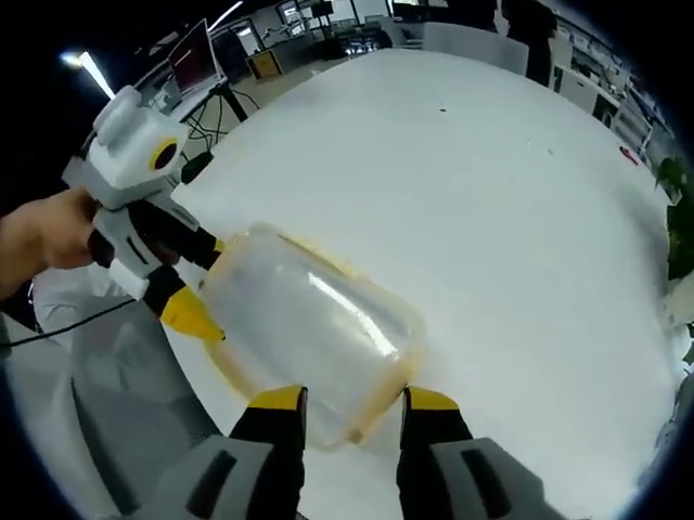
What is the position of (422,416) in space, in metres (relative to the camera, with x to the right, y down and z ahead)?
(0.029, 0.054, 0.074)

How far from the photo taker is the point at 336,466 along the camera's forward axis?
158mm

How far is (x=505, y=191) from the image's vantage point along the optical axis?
221 millimetres

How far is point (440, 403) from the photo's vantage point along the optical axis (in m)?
0.080

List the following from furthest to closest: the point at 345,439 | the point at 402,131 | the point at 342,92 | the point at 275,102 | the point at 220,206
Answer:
the point at 275,102, the point at 342,92, the point at 220,206, the point at 402,131, the point at 345,439

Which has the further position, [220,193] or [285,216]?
[220,193]

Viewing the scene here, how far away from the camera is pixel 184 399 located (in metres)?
0.222

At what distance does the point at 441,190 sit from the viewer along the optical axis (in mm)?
242

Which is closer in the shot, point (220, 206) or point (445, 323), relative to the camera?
point (445, 323)

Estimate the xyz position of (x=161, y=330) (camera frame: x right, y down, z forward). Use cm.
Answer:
(-31.7, 9.2, 28.2)

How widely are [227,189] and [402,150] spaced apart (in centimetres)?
30.6

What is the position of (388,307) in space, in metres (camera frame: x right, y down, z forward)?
(0.037, 0.028, 0.206)

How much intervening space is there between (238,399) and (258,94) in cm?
327.5

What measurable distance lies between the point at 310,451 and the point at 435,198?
0.978 ft

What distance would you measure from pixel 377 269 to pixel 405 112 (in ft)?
1.041

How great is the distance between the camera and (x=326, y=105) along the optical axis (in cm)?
39.7

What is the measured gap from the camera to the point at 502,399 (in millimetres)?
147

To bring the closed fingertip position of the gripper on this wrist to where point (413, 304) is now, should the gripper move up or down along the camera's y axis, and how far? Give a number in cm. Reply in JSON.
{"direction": "up", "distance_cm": 3.0}

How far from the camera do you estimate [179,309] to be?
4.48 inches

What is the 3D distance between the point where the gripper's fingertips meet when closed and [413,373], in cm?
7.3

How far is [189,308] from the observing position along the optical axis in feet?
0.395

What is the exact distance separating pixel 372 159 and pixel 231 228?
0.742 feet

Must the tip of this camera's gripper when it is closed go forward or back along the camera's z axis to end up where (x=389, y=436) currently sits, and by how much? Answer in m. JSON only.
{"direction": "forward", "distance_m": 0.033}

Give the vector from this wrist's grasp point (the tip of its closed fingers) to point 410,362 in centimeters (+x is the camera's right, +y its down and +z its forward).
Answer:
(4.2, 1.8, 5.4)

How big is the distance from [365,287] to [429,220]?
0.332 feet

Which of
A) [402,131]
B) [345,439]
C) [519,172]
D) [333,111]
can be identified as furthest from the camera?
[333,111]

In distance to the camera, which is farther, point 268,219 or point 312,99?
point 312,99
